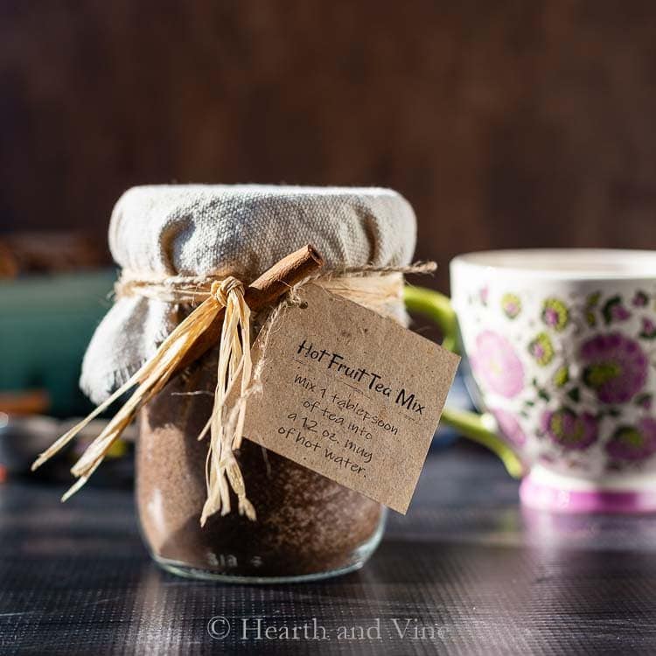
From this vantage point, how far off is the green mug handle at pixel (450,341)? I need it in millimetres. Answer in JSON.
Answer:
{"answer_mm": 595}
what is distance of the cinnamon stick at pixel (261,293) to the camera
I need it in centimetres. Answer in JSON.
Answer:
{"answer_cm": 45.5}
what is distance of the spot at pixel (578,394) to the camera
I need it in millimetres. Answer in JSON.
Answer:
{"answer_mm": 546}
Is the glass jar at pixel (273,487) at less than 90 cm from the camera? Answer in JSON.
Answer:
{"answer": true}
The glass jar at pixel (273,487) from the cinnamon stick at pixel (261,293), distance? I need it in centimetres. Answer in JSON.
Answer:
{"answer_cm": 6.0}
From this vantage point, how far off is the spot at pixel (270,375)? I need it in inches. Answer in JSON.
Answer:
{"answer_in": 18.1}
